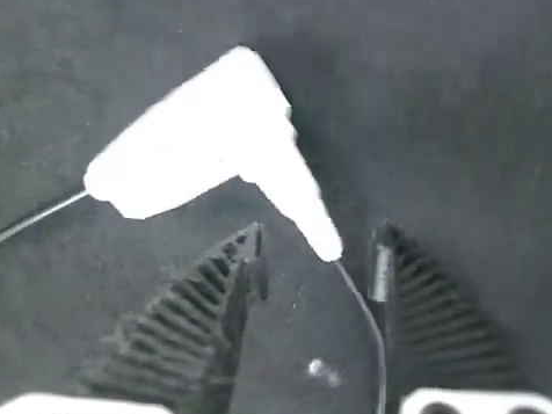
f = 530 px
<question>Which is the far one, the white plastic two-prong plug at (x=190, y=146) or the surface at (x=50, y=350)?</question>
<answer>the surface at (x=50, y=350)</answer>
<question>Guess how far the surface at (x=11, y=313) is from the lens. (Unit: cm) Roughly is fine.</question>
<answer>18 cm</answer>
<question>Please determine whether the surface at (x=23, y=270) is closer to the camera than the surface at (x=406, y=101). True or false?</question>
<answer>false</answer>
